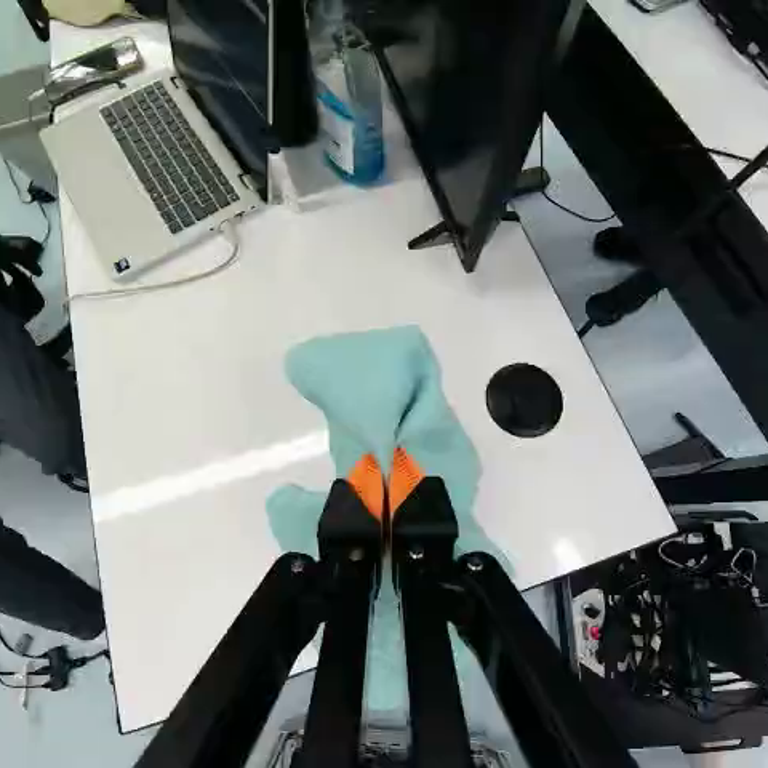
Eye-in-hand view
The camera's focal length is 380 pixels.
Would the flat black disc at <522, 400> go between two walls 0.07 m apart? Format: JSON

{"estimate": false}

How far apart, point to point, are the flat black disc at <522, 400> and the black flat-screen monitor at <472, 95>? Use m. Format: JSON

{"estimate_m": 0.301}

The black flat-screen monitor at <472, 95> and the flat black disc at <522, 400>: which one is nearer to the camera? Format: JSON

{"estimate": "black flat-screen monitor"}

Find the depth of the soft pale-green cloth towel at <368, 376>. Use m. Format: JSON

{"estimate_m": 0.206}

